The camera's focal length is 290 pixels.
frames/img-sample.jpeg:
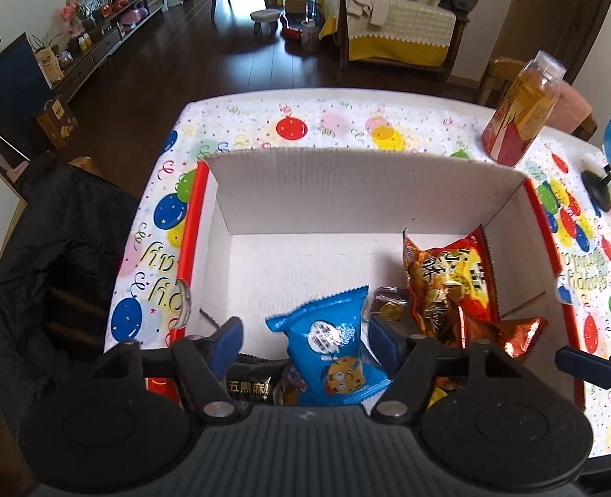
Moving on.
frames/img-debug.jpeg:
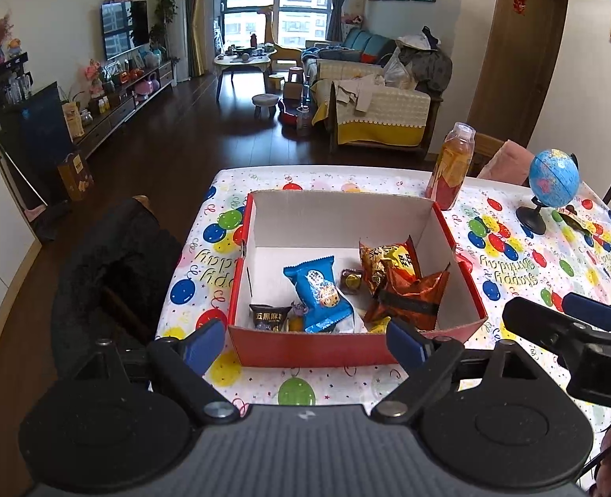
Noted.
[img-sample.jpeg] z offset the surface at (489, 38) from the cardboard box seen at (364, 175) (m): 1.148
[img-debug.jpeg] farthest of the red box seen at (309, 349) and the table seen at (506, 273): table
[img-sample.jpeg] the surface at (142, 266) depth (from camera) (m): 0.271
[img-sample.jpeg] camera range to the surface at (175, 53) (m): 1.923
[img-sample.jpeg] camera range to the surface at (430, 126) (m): 0.383
